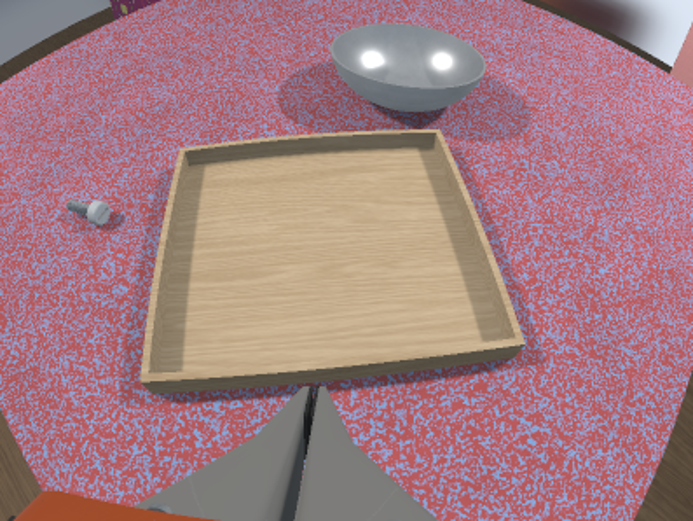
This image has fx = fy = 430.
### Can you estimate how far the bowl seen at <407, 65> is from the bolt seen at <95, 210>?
about 16.5 inches

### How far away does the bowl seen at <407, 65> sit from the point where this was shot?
about 21.1 inches

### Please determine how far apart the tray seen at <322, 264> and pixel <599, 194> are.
about 12.3 inches

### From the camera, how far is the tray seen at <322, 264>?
about 13.4 inches

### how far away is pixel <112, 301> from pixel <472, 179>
about 13.8 inches

